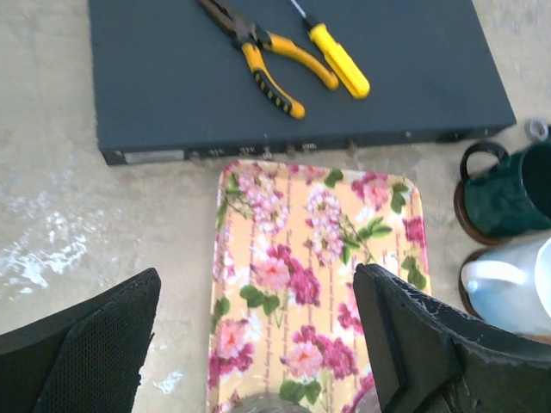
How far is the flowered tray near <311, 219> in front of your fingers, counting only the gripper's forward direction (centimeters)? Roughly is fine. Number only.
16
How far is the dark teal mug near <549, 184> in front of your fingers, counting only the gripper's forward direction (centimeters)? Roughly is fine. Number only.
20
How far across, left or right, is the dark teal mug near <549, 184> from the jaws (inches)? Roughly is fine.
11 to the right
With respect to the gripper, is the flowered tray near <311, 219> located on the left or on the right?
right
